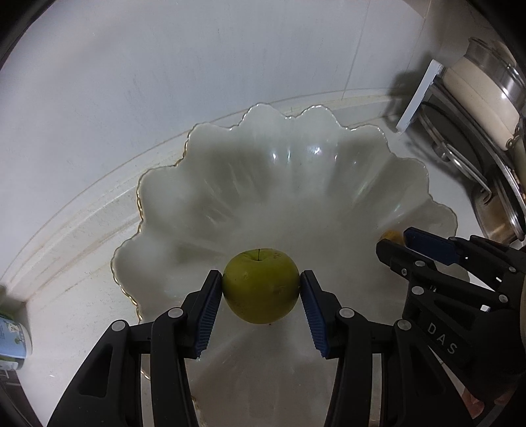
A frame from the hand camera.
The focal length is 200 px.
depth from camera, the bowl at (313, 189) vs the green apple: farther
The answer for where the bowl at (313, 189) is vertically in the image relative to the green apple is up.
